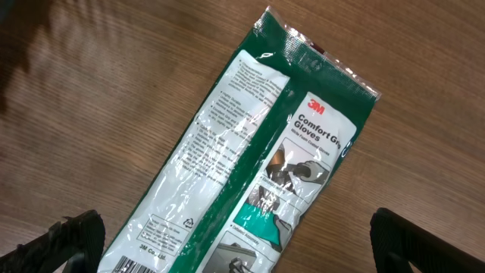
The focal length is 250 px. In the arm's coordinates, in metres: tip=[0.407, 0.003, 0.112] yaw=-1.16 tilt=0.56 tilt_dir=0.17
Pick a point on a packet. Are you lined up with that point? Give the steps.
Packet: pixel (250, 174)
Going straight down, the gripper lands at: (222, 188)
Gap right in the image ≈ 0.024 m
Gap up in the image ≈ 0.011 m
Image right, in the arm's axes = (cos(yaw), sin(yaw)) = (cos(-1.16), sin(-1.16)) = (0.399, -0.917)
Image up, in the arm's axes = (-sin(yaw), cos(yaw)) = (0.917, 0.399)
Move = gap right × image right + gap up × image up = 0.024 × (0.399, -0.917) + 0.011 × (0.917, 0.399) = (0.020, -0.018) m
Goal = tip + move = (0.407, 0.003) + (0.020, -0.018) = (0.427, -0.015) m
Length of the move = √(0.020² + (-0.018)²) = 0.027 m
Lined up (within 0.02 m)? 0.027 ≥ 0.02, so no
